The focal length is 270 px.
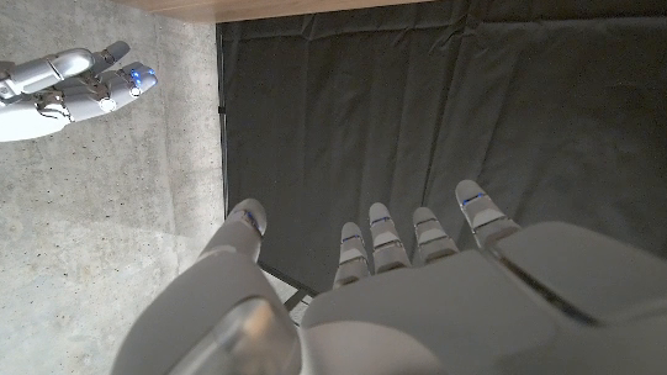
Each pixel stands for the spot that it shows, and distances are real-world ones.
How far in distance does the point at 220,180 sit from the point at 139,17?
624 millimetres

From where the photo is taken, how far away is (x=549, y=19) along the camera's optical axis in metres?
0.555

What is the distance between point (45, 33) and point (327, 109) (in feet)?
2.541

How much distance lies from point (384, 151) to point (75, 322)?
3.718 feet

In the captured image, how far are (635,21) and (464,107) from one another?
26.3 cm

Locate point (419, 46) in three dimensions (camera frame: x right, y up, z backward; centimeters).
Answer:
(19.5, 29.6, -66.7)

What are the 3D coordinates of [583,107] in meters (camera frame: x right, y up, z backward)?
(0.455, 0.131, -0.548)

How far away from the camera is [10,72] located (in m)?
0.206

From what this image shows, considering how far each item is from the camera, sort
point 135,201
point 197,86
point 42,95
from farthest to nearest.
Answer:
1. point 197,86
2. point 135,201
3. point 42,95

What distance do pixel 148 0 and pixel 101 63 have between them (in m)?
0.668

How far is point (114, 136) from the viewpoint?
0.858m

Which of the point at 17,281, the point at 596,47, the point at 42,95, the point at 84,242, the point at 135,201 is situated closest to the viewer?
the point at 42,95

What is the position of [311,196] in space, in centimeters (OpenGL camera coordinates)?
(-7.7, -3.0, -90.6)

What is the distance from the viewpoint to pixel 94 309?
2.892 feet

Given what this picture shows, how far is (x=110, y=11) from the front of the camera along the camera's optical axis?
81.6 centimetres

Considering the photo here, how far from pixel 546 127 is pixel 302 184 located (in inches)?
24.78

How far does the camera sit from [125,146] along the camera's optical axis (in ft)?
2.930

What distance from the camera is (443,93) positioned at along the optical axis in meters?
0.654

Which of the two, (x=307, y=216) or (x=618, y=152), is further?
(x=307, y=216)

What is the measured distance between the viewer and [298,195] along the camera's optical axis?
36.88 inches

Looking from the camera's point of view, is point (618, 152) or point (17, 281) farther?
point (17, 281)

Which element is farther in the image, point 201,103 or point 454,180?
point 201,103

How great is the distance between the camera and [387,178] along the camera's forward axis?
75.2 cm
